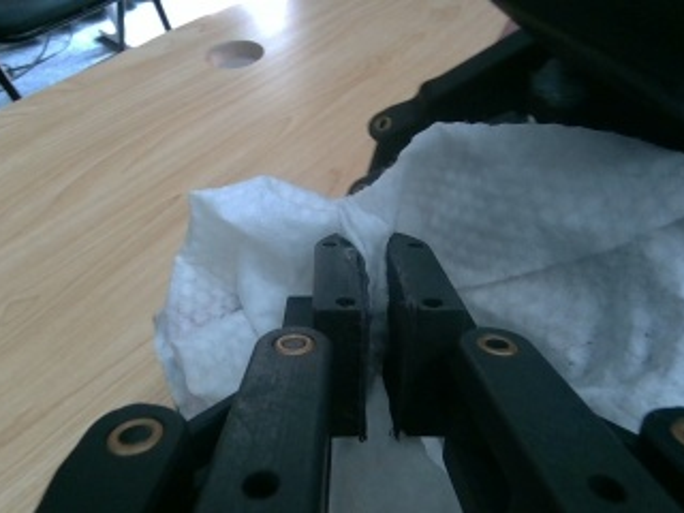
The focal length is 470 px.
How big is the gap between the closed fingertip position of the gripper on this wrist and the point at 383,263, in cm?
1.7

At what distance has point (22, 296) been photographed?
226 mm

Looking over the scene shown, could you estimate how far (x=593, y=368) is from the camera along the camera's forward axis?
9.8cm

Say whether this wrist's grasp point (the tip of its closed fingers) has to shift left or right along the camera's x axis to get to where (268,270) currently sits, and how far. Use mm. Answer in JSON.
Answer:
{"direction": "left", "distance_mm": 22}

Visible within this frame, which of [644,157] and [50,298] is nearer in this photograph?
[644,157]

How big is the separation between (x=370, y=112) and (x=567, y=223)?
0.247 meters

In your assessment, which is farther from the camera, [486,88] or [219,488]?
[486,88]

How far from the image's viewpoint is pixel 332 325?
3.09 inches

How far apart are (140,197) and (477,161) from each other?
228mm

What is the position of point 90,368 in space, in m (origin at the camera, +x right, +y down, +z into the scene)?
(-0.111, 0.050, 0.200)

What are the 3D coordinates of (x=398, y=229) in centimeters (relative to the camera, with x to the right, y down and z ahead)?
(1.3, -0.6, 10.6)

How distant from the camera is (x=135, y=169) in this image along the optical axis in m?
0.288

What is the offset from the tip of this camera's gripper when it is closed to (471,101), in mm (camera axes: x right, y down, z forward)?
(29, -49, 13)

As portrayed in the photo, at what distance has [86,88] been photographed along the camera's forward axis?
0.354 m

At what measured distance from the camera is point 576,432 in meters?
0.054

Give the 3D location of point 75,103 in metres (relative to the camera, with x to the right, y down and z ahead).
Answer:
(-0.201, -0.115, 0.341)

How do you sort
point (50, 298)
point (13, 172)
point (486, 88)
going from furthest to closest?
point (13, 172)
point (50, 298)
point (486, 88)

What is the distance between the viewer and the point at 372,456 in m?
0.088

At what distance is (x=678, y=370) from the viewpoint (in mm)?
92

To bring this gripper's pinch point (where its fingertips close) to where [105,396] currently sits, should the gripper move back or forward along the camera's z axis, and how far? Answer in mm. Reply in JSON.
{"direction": "forward", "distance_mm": 78}

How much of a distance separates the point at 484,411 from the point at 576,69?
79mm

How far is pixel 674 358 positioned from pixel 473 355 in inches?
2.06

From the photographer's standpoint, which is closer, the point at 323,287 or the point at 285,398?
the point at 285,398

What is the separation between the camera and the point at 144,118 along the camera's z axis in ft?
1.066

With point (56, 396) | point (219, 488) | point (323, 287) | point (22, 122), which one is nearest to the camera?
point (219, 488)

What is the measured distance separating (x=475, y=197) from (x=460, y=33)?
35.3 cm
